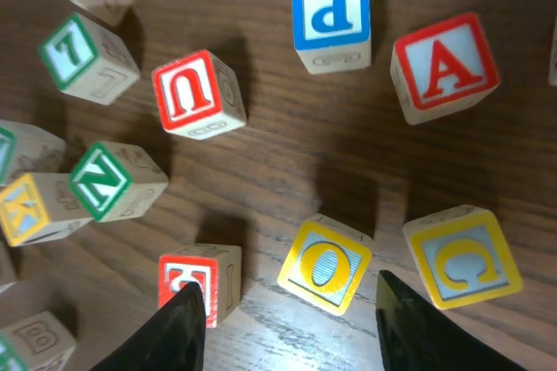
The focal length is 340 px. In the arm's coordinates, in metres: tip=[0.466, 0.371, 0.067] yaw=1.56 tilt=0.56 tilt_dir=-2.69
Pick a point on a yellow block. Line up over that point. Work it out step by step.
Yellow block: at (19, 204)
Spot straight below the gripper: (307, 278)
Offset right in the picture ≈ -0.152 m
Offset up in the picture ≈ 0.028 m
Picture right, in the arm's axes = (cos(yaw), sin(yaw)) = (cos(1.56), sin(1.56)) = (0.011, 1.000)
Picture up, in the arm's axes = (-sin(yaw), cos(yaw)) = (-1.000, 0.011)
Move = offset right × picture right + offset up × picture up = -0.152 × (0.011, 1.000) + 0.028 × (-1.000, 0.011) = (-0.030, -0.152) m
Goal = tip + move = (0.466, 0.371) + (-0.030, -0.152) = (0.436, 0.219) m
Distance to move = √((-0.030)² + (-0.152)²) = 0.155 m
Lined up already (within 0.02 m)? 0.155 ≥ 0.02, so no
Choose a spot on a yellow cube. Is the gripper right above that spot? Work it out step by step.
Yellow cube: at (456, 241)
Spot straight below the gripper: (307, 278)
Offset right in the picture ≈ 0.054 m
Offset up in the picture ≈ 0.016 m
Picture right, in the arm's axes = (cos(yaw), sin(yaw)) = (cos(1.56), sin(1.56)) = (0.011, 1.000)
Picture up, in the arm's axes = (-sin(yaw), cos(yaw)) = (-1.000, 0.011)
Move = offset right × picture right + offset up × picture up = 0.054 × (0.011, 1.000) + 0.016 × (-1.000, 0.011) = (-0.015, 0.054) m
Goal = tip + move = (0.466, 0.371) + (-0.015, 0.054) = (0.451, 0.425) m
Distance to move = √((-0.015)² + 0.054²) = 0.056 m
Lined up (within 0.02 m)? 0.056 ≥ 0.02, so no
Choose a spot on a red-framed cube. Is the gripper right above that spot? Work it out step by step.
Red-framed cube: at (195, 81)
Spot straight below the gripper: (307, 278)
Offset right in the picture ≈ -0.049 m
Offset up in the picture ≈ 0.082 m
Picture right, in the arm's axes = (cos(yaw), sin(yaw)) = (cos(1.56), sin(1.56)) = (0.011, 1.000)
Picture up, in the arm's axes = (-sin(yaw), cos(yaw)) = (-1.000, 0.011)
Move = offset right × picture right + offset up × picture up = -0.049 × (0.011, 1.000) + 0.082 × (-1.000, 0.011) = (-0.083, -0.048) m
Goal = tip + move = (0.466, 0.371) + (-0.083, -0.048) = (0.383, 0.323) m
Distance to move = √((-0.083)² + (-0.048)²) = 0.096 m
Lined up (within 0.02 m)? 0.096 ≥ 0.02, so no
